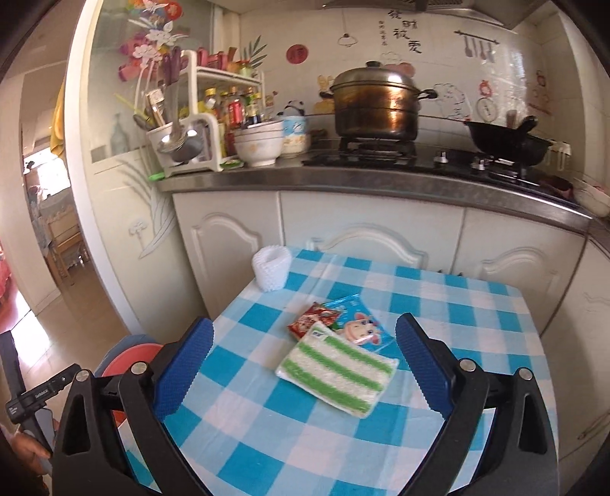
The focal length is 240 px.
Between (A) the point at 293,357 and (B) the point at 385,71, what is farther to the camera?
(B) the point at 385,71

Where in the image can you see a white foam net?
(272,269)

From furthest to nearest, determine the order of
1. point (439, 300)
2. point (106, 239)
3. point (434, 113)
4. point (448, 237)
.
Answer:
point (434, 113) → point (106, 239) → point (448, 237) → point (439, 300)

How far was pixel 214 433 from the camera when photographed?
0.647 feet

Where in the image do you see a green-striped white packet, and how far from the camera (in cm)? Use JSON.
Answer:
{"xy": [336, 376], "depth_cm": 25.1}

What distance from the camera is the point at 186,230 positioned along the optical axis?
2.335ft

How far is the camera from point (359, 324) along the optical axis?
1.098 feet

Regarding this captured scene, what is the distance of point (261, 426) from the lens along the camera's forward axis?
21.2 cm

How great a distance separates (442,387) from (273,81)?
1159mm

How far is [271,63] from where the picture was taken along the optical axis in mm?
806

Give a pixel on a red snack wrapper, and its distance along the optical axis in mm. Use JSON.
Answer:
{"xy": [311, 319], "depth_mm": 341}

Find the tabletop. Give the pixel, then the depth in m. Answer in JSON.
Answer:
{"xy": [267, 420], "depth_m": 0.220}

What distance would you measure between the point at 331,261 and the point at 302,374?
0.977 feet

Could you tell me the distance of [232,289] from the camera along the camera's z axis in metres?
0.757

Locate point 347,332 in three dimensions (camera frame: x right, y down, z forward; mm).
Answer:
(60, 117, 324)

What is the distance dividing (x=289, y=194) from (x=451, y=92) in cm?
78.8

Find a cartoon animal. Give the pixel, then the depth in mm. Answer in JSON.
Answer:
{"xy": [360, 324], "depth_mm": 333}

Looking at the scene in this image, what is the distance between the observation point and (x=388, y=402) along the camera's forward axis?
232 millimetres

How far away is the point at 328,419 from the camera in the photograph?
0.723 ft

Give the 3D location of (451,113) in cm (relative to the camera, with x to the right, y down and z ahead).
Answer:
(56.9, -54.4, 67.1)

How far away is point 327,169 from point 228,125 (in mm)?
400
